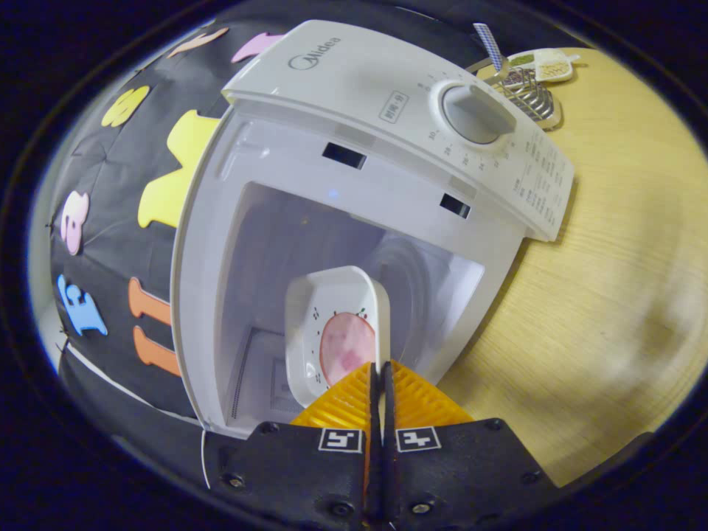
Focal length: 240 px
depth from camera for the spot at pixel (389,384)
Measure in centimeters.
11 cm or so.
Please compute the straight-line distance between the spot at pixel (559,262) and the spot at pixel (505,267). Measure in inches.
About 2 in, straight-line.
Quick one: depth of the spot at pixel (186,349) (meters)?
It's about 0.13 m away.
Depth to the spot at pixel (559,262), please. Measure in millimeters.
Looks like 139 mm.
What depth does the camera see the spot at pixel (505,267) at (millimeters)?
Maybe 165 mm.
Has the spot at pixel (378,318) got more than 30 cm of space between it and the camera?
No
